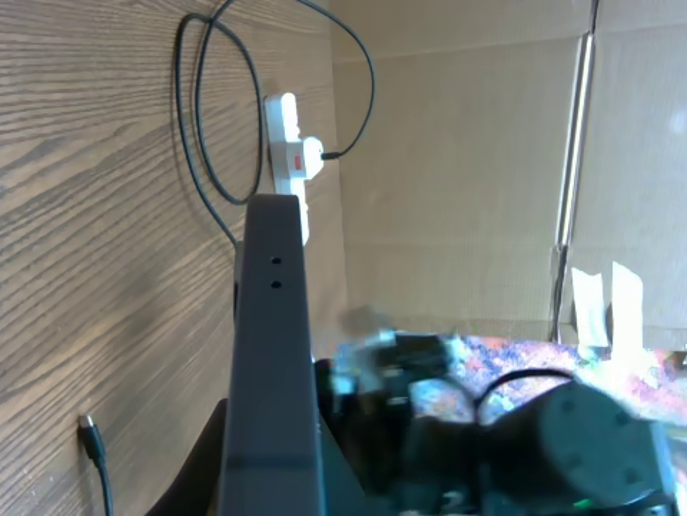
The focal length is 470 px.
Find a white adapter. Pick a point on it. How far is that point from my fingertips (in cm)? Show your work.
Where the fingertips would meet: pixel (269, 423), depth ≈ 9.5 cm
White adapter: pixel (296, 162), depth ≈ 58.4 cm
Forward = object depth - fingertip depth = 58.4 - 9.5 = 48.9 cm
Right of the fingertips ≈ 2.9 cm
Down from the fingertips ≈ -15.4 cm
Total distance = √(forward² + right² + down²) = √(48.9² + 2.9² + (-15.4)²) = 51.3 cm
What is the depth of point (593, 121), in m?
0.811
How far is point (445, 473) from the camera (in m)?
0.272
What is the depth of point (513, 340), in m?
1.000
